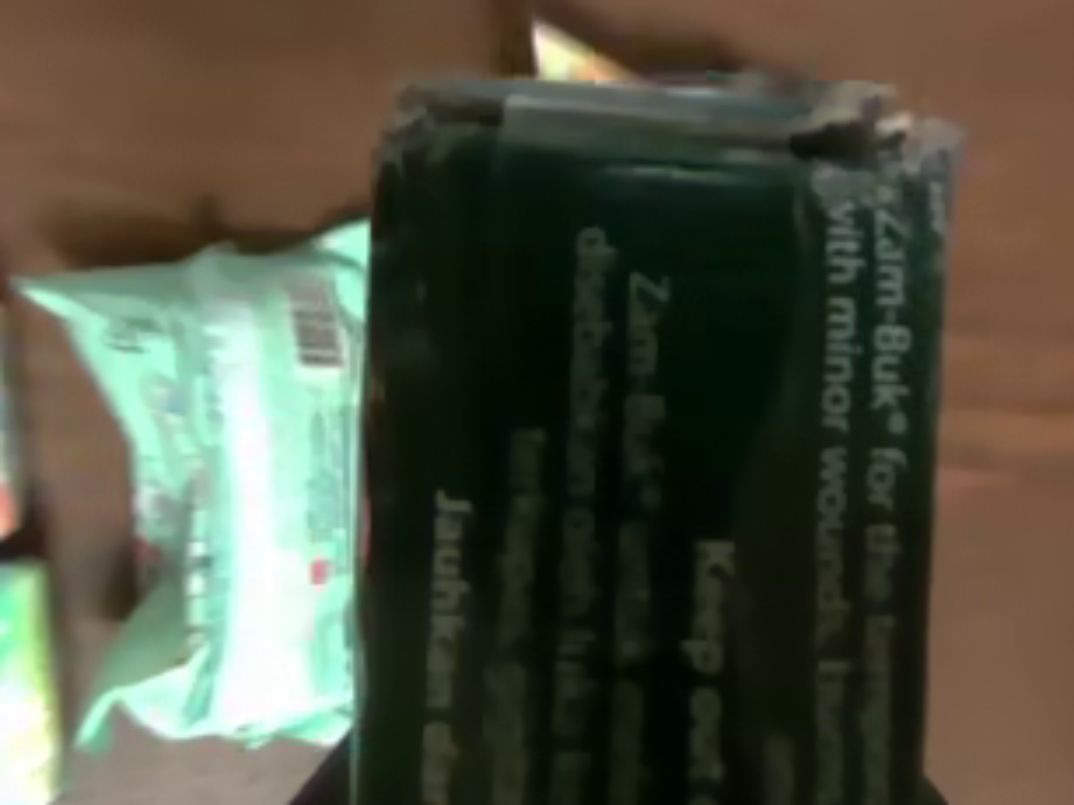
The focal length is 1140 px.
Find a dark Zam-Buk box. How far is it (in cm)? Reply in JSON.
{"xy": [648, 439], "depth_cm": 6.2}
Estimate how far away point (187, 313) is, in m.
0.253
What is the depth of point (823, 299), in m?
0.062
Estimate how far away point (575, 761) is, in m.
0.061
